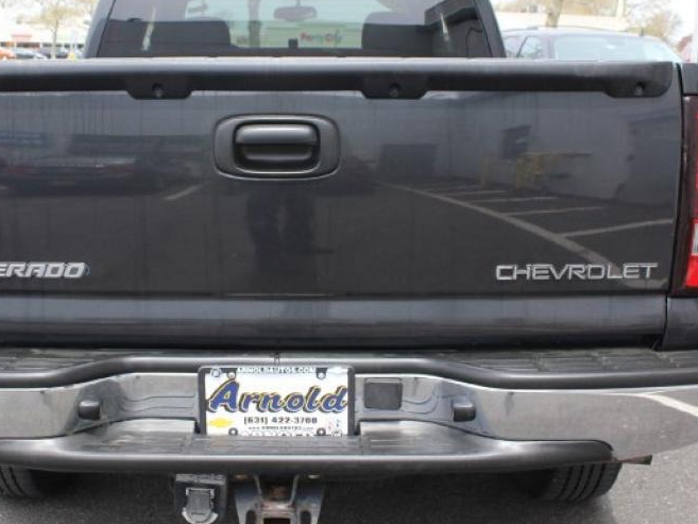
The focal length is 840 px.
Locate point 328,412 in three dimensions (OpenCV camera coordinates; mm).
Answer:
(-53, 383, 2171)

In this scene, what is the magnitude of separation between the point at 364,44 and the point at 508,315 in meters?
2.09

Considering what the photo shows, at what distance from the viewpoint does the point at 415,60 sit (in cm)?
216

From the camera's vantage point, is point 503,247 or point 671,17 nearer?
point 503,247

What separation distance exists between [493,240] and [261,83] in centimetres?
72

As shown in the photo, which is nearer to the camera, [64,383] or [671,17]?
[64,383]

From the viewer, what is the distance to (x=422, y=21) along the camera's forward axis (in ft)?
12.8

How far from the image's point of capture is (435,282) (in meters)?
2.23

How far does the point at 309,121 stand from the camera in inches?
83.2

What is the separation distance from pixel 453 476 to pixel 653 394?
1.40 meters

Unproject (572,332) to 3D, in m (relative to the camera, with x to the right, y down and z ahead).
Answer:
(0.58, 0.18, 2.28)

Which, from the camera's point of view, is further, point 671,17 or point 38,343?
point 671,17

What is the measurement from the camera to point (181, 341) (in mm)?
2220

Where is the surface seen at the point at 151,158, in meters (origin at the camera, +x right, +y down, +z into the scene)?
(-0.50, -0.26, 2.10)

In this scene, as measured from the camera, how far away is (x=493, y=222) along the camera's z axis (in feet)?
7.21

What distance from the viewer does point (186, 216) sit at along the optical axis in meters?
2.13

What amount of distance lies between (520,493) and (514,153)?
5.36ft

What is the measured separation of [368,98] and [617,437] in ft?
3.47

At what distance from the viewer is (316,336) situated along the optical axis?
2.23m

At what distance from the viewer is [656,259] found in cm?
226

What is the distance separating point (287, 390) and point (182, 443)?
0.30 meters
